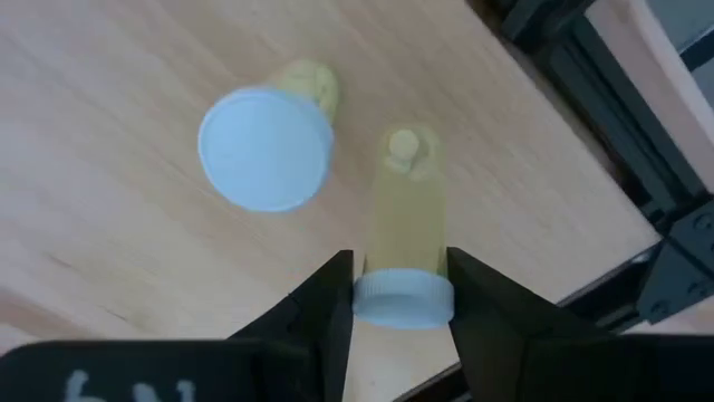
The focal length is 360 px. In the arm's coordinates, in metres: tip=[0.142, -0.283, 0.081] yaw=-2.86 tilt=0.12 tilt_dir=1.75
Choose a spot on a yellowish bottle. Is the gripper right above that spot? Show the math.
Yellowish bottle: pixel (403, 286)
Spot straight below the gripper: (395, 264)
Gap right in the picture ≈ 0.000 m
Gap up in the picture ≈ 0.010 m, after correcting for the viewing angle (in raw pixels, the point is below the landing spot)
Picture right, in the arm's axes = (cos(yaw), sin(yaw)) = (cos(-2.86), sin(-2.86)) = (-0.961, -0.278)
Picture up, in the arm's axes = (-sin(yaw), cos(yaw)) = (0.278, -0.961)
Move = gap right × picture right + gap up × picture up = 0.000 × (-0.961, -0.278) + 0.010 × (0.278, -0.961) = (0.003, -0.010) m
New position = tip + move = (0.142, -0.283) + (0.003, -0.010) = (0.145, -0.293) m
Distance to move = √(0.003² + (-0.010)²) = 0.010 m
Lined up (within 0.02 m)? 0.010 < 0.02, so yes
